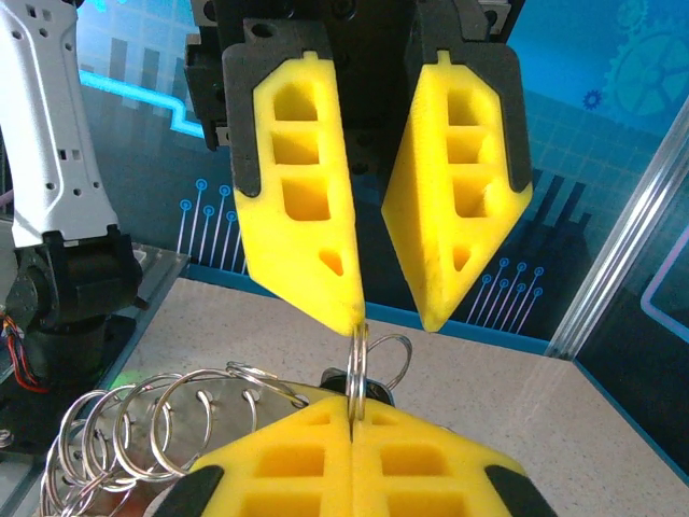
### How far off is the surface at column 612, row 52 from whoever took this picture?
The picture puts the surface at column 612, row 52 at a depth of 634 mm.

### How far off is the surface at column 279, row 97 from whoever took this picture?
The picture puts the surface at column 279, row 97 at a depth of 98 mm.

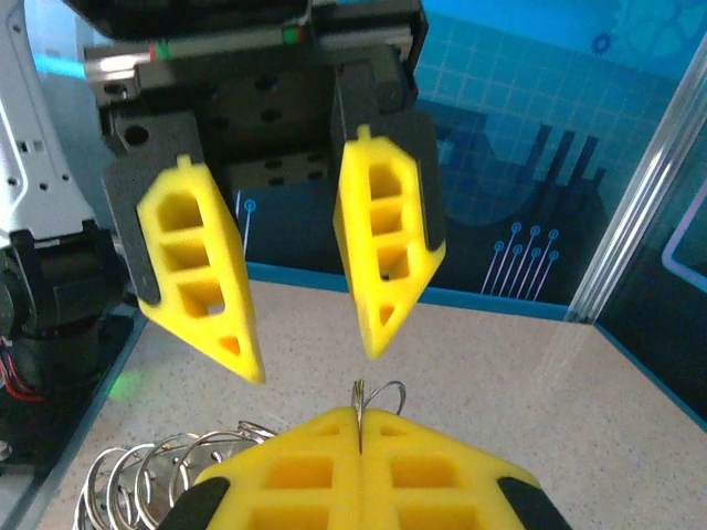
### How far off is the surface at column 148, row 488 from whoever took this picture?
The picture puts the surface at column 148, row 488 at a depth of 310 mm.

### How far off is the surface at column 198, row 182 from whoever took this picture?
The picture puts the surface at column 198, row 182 at a depth of 113 mm.

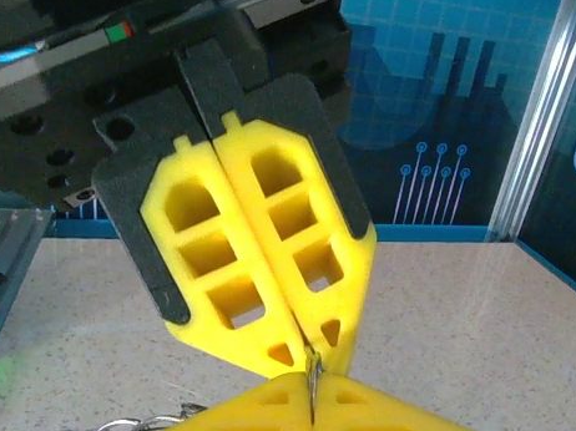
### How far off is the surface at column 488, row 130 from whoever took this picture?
The picture puts the surface at column 488, row 130 at a depth of 774 mm.

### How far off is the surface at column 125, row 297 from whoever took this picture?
The picture puts the surface at column 125, row 297 at a depth of 527 mm.

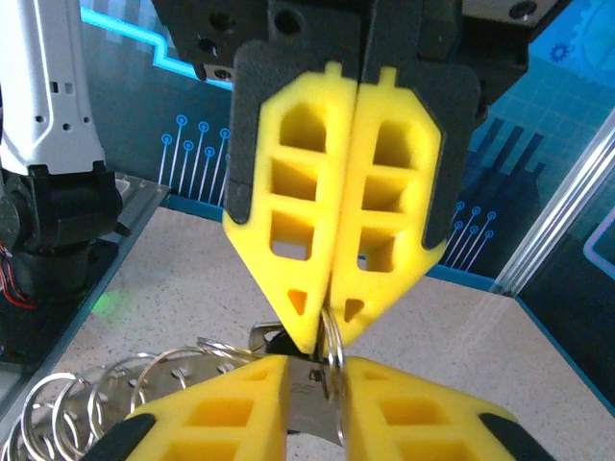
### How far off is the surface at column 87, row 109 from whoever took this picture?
The picture puts the surface at column 87, row 109 at a depth of 316 mm.

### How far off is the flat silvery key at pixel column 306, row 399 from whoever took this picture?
The picture puts the flat silvery key at pixel column 306, row 399 at a depth of 103 mm.

